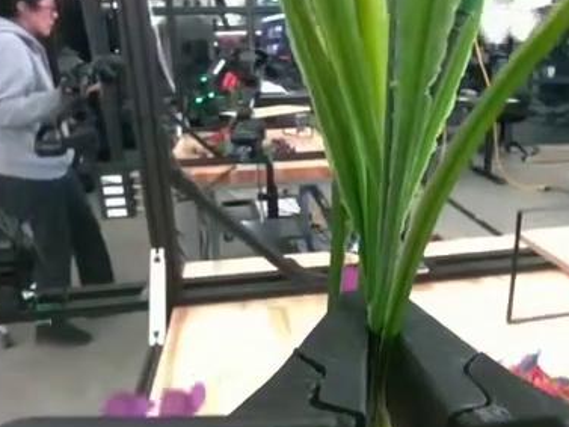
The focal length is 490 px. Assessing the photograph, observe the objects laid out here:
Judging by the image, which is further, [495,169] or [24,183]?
[495,169]

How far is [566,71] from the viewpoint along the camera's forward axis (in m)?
5.088

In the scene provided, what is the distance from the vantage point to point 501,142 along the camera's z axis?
5255 millimetres

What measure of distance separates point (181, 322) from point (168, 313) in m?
0.025

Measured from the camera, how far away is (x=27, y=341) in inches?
91.89

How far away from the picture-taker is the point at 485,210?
12.714ft

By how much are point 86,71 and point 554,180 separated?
4.312m

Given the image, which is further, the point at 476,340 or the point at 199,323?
the point at 199,323

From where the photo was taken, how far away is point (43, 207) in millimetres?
2067

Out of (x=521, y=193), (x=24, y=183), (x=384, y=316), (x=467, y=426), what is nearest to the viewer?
(x=467, y=426)

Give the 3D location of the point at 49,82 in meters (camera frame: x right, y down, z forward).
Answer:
(-0.879, -0.493, 1.962)

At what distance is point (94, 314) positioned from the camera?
0.838m

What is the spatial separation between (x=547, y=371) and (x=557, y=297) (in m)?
0.220

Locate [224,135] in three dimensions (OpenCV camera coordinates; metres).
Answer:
(-0.258, -0.343, 2.213)

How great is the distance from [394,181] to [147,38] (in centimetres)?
69.9

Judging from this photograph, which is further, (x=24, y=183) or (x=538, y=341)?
(x=24, y=183)

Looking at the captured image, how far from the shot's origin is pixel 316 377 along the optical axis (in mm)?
66

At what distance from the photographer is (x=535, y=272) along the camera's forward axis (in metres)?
0.864

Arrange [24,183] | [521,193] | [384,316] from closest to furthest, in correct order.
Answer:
1. [384,316]
2. [24,183]
3. [521,193]

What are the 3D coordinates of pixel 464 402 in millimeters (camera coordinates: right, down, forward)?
(22, 23, 58)

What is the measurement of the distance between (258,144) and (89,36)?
304.5cm

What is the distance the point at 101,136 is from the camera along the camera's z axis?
191.8 centimetres

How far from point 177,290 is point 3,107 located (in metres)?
1.444
